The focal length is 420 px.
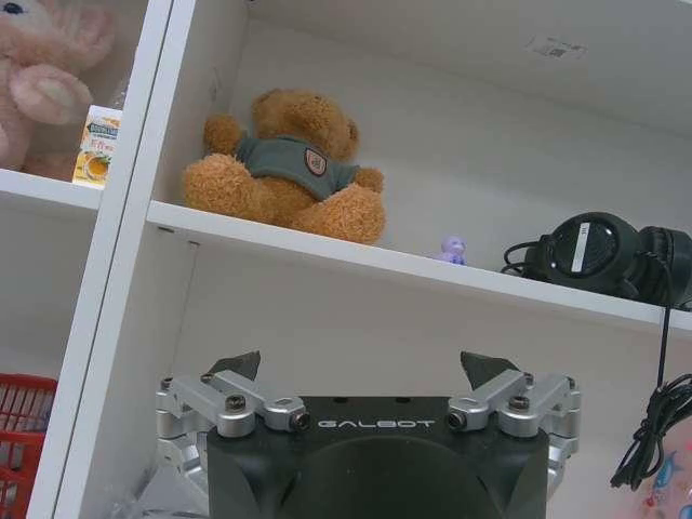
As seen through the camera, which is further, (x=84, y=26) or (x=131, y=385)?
(x=84, y=26)

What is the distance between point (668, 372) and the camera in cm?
67.2

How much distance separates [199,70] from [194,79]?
0.056 feet

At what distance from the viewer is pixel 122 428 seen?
404 mm

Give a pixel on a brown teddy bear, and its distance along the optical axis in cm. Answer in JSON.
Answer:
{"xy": [283, 163], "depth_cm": 48.0}

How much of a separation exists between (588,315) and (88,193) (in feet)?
1.702

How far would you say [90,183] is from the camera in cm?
37.6

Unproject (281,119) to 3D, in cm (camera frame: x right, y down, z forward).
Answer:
(-7.3, -17.4, 51.3)

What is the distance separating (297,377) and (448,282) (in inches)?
11.47

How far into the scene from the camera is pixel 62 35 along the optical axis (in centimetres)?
48.7

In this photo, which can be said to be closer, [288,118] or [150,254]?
[150,254]

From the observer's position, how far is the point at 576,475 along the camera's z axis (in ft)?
2.119

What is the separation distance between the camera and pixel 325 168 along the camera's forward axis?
20.06 inches

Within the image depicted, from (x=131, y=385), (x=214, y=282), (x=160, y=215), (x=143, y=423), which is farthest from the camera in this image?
(x=214, y=282)

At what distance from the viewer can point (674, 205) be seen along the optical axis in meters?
0.697

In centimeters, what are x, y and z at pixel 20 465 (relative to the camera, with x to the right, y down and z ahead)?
(-29.4, 18.5, 38.3)

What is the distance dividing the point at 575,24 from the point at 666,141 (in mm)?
338

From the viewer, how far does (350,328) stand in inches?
23.81
